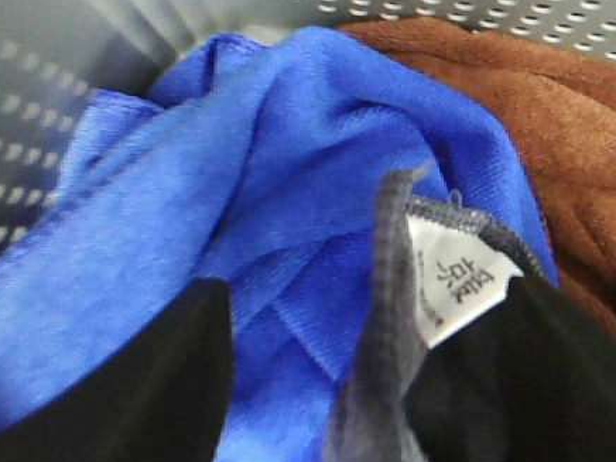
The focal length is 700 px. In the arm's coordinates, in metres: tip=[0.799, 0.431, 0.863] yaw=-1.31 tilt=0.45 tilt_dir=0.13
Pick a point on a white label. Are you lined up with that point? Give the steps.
White label: pixel (457, 280)
Where the gripper would land: (358, 315)
Error right in the picture ≈ 0.022 m
Error up in the picture ≈ 0.005 m
Picture right, in the arm's axes = (cos(yaw), sin(yaw)) = (cos(-1.31), sin(-1.31)) = (0.258, -0.966)
Picture up, in the arm's axes = (-sin(yaw), cos(yaw)) = (0.966, 0.258)
Move = error right × picture right + error up × picture up = 0.022 × (0.258, -0.966) + 0.005 × (0.966, 0.258) = (0.011, -0.020) m
Target = tip + move = (0.799, 0.431) + (0.011, -0.020) = (0.810, 0.411) m
Length of the move = √(0.011² + (-0.020)²) = 0.023 m
Lined up (within 0.02 m)? 0.023 ≥ 0.02, so no
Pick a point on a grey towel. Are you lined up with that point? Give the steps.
Grey towel: pixel (366, 375)
Where the gripper would land: (358, 315)
Error right in the picture ≈ 0.002 m
Error up in the picture ≈ -0.012 m
Picture right, in the arm's axes = (cos(yaw), sin(yaw)) = (cos(-1.31), sin(-1.31)) = (0.258, -0.966)
Picture up, in the arm's axes = (-sin(yaw), cos(yaw)) = (0.966, 0.258)
Move = error right × picture right + error up × picture up = 0.002 × (0.258, -0.966) + (-0.012) × (0.966, 0.258) = (-0.011, -0.005) m
Target = tip + move = (0.799, 0.431) + (-0.011, -0.005) = (0.788, 0.426) m
Length of the move = √((-0.011)² + (-0.005)²) = 0.012 m
Lined up (within 0.02 m)? 0.012 < 0.02, so yes
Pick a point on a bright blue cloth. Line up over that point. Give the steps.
Bright blue cloth: pixel (239, 190)
Where the gripper would land: (358, 315)
Error right in the picture ≈ -0.027 m
Error up in the picture ≈ 0.024 m
Picture right, in the arm's axes = (cos(yaw), sin(yaw)) = (cos(-1.31), sin(-1.31)) = (0.258, -0.966)
Picture up, in the arm's axes = (-sin(yaw), cos(yaw)) = (0.966, 0.258)
Move = error right × picture right + error up × picture up = -0.027 × (0.258, -0.966) + 0.024 × (0.966, 0.258) = (0.016, 0.032) m
Target = tip + move = (0.799, 0.431) + (0.016, 0.032) = (0.815, 0.463) m
Length of the move = √(0.016² + 0.032²) = 0.036 m
Lined up before moving (within 0.02 m)? 0.036 ≥ 0.02, so no
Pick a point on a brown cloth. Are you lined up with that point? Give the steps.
Brown cloth: pixel (592, 149)
Where the gripper would land: (358, 315)
Error right in the picture ≈ 0.079 m
Error up in the picture ≈ 0.039 m
Picture right, in the arm's axes = (cos(yaw), sin(yaw)) = (cos(-1.31), sin(-1.31)) = (0.258, -0.966)
Picture up, in the arm's axes = (-sin(yaw), cos(yaw)) = (0.966, 0.258)
Move = error right × picture right + error up × picture up = 0.079 × (0.258, -0.966) + 0.039 × (0.966, 0.258) = (0.058, -0.066) m
Target = tip + move = (0.799, 0.431) + (0.058, -0.066) = (0.857, 0.365) m
Length of the move = √(0.058² + (-0.066)²) = 0.088 m
Lined up (within 0.02 m)? 0.088 ≥ 0.02, so no
